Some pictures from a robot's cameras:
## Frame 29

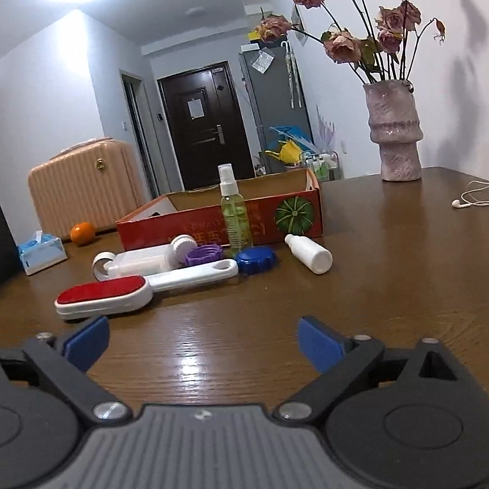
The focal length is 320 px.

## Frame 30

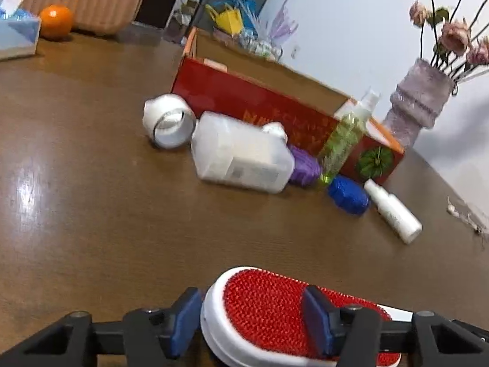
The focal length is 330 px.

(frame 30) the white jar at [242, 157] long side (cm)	10.0
